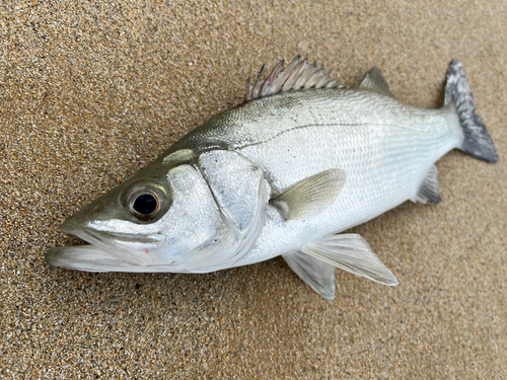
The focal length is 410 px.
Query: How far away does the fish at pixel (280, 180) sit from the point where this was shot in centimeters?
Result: 33.3
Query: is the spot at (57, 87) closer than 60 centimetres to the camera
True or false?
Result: true
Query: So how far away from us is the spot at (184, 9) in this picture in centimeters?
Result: 41.4
